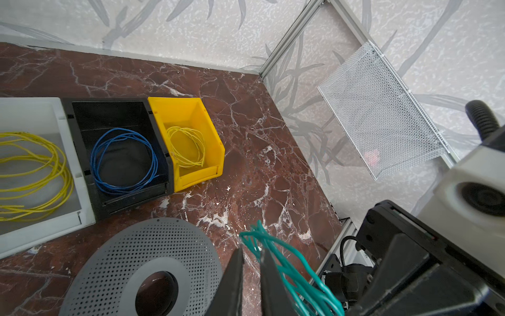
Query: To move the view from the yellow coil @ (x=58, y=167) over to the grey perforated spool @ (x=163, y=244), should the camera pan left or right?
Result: Right
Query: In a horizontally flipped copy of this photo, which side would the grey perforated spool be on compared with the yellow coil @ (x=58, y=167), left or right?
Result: Left
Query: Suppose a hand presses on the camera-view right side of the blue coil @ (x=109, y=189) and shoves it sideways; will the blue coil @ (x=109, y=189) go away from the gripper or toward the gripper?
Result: Away from the gripper
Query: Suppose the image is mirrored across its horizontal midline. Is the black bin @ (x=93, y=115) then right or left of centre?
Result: Left
